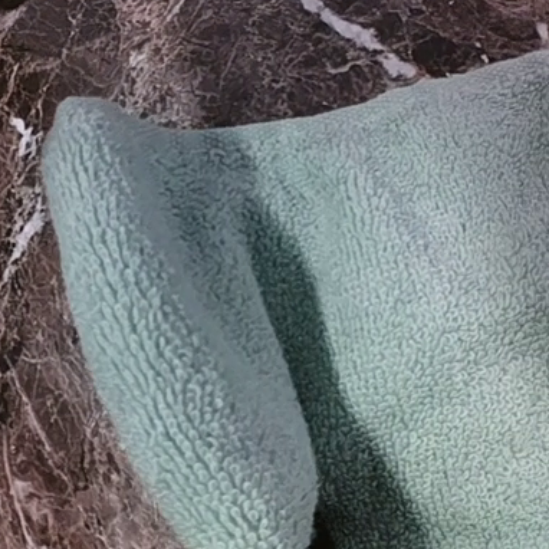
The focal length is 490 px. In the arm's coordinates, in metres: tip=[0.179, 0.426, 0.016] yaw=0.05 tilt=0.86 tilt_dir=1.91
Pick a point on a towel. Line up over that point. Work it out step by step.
Towel: pixel (431, 311)
Where the gripper would land: (265, 505)
Gap right in the picture ≈ 0.036 m
Gap up in the picture ≈ 0.036 m
Picture right, in the arm's axes = (cos(yaw), sin(yaw)) = (cos(0.05), sin(0.05)) = (0.999, 0.050)
Picture up, in the arm's axes = (-sin(yaw), cos(yaw)) = (-0.050, 0.999)
Move = gap right * picture right + gap up * picture up = 0.036 * (0.999, 0.050) + 0.036 * (-0.050, 0.999) = (0.034, 0.038) m
Target = tip + move = (0.179, 0.426) + (0.034, 0.038) = (0.213, 0.464) m
Length of the move = sqrt(0.034^2 + 0.038^2) = 0.051 m
Lined up already (within 0.02 m)? 0.051 >= 0.02, so no
